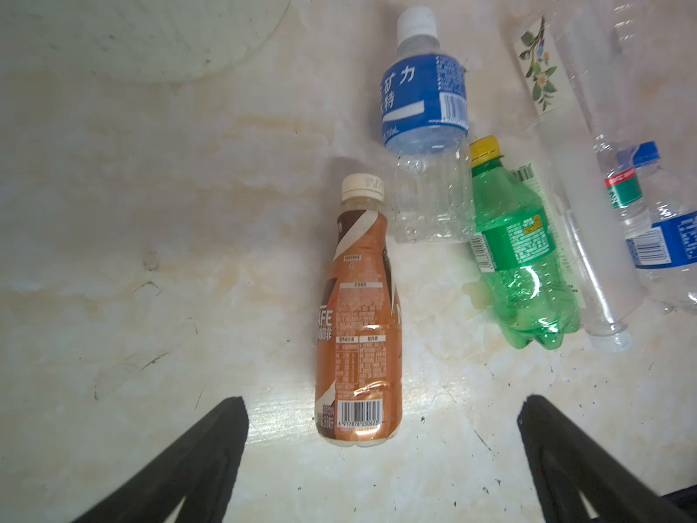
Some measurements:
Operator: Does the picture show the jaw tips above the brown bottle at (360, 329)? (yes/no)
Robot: no
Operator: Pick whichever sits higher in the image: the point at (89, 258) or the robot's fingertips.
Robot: the point at (89, 258)
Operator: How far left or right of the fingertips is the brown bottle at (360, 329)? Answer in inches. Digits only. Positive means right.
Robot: -0.4
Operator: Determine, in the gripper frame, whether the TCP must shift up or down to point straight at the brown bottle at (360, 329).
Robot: down
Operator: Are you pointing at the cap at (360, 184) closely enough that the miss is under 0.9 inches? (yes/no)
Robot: no
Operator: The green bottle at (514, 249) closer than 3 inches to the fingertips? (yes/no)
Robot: no
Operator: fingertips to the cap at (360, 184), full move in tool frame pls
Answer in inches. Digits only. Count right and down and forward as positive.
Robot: [-0.5, -1.3, 5.8]
